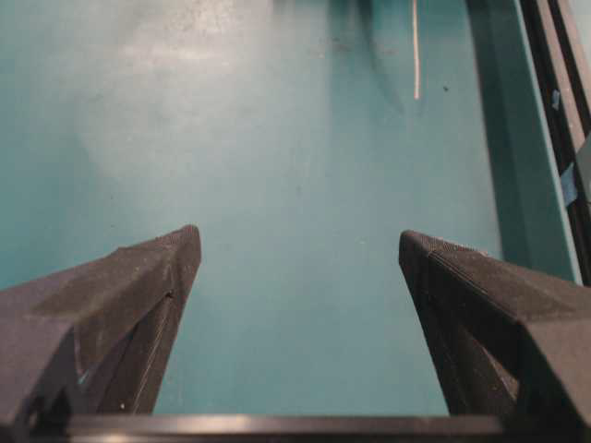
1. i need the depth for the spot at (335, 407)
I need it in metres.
roughly 0.240 metres
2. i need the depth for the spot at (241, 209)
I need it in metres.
roughly 0.297 metres
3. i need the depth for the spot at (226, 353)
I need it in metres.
roughly 0.253 metres
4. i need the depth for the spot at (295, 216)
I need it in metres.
roughly 0.294 metres
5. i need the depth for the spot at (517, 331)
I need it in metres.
roughly 0.091 metres
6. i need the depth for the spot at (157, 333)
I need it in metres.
roughly 0.136 metres
